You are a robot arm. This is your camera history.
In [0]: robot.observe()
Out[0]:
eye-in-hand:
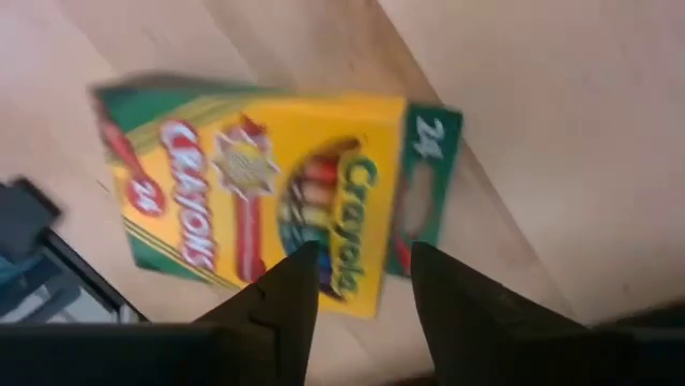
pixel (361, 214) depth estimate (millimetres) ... 106
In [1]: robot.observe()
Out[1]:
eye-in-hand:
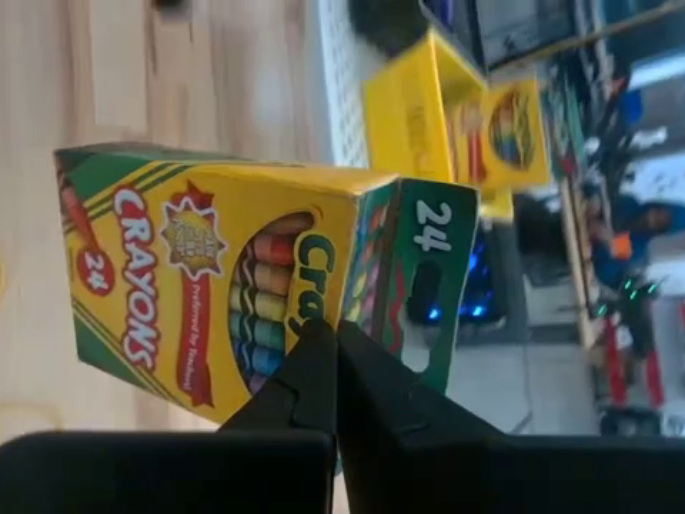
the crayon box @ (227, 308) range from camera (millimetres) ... 116
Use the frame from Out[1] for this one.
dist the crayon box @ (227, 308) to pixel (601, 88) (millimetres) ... 3321
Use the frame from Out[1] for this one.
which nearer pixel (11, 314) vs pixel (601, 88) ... pixel (11, 314)
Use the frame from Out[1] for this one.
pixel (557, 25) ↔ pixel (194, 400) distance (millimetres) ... 3485
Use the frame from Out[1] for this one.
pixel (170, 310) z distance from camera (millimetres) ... 123
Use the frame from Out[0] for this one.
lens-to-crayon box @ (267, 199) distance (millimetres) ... 109
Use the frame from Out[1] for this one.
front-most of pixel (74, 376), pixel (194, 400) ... pixel (194, 400)
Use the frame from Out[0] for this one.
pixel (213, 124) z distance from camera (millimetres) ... 102
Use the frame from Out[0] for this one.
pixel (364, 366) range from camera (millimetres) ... 178
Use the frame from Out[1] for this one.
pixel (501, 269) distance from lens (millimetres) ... 2636
